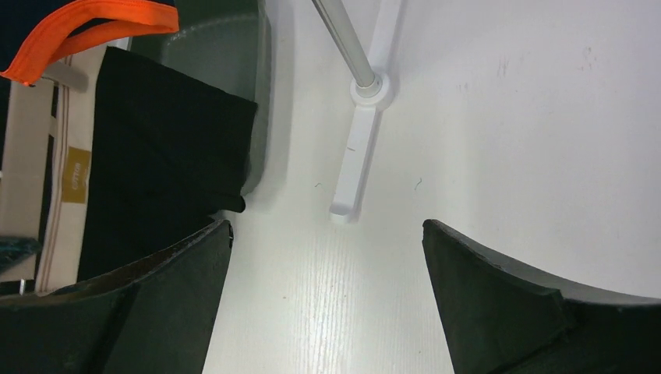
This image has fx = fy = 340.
depth from camera for the tan tag at (75, 174)
[centimetres]

34.3cm

In the actual world, the surface at (348, 263) is how far from the tan tag at (75, 174) (centimetres)?

31.9cm

Guess how far the surface at (536, 300) is from the lens. [centimetres]

6.8cm

